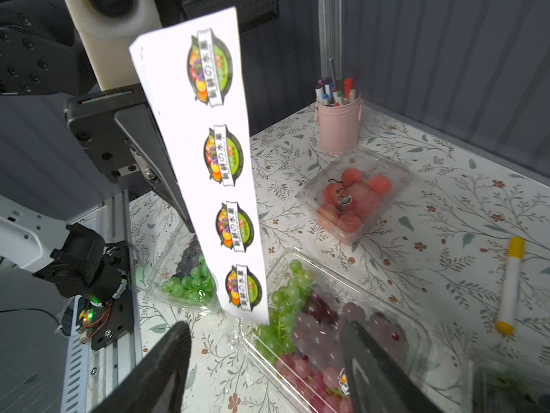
Input: Does the white sticker sheet at 212,161 sit on the left-hand side of the gripper in this picture? Yes or no?
Output: yes
Input: How far into the scene is the white sticker sheet at 212,161, counting from the camera?
Output: 89 millimetres
Input: Is the strawberry box at 352,200 left or right of the robot hand?
Output: right
Input: What vertical offset, in the gripper frame, lies between the white sticker sheet at 212,161 and the gripper's approach axis?
Output: up 61 millimetres
